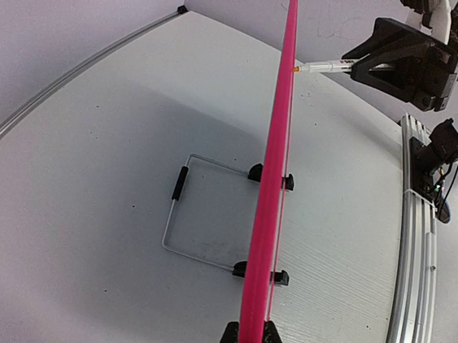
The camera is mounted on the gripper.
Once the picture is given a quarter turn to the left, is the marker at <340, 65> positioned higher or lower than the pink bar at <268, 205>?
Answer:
higher
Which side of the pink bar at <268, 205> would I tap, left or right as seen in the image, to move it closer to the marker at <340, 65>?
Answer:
left
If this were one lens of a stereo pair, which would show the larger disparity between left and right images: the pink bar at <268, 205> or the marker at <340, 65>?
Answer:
the pink bar
